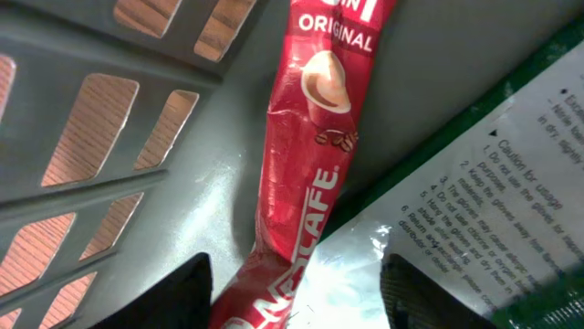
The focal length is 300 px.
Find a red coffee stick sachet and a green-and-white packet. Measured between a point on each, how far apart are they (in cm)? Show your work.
Red coffee stick sachet: at (307, 164), depth ≈ 8.0 cm
Green-and-white packet: at (475, 210), depth ≈ 8.7 cm
Gap across the image ≈ 5.2 cm
Depth gap = 8.7 − 8.0 = 0.7 cm
Distance = √(gap across the image² + depth gap²) = √(5.2² + 0.7²) = 5.2 cm
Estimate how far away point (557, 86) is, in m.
0.078
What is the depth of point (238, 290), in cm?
8.4
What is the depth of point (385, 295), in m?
0.090
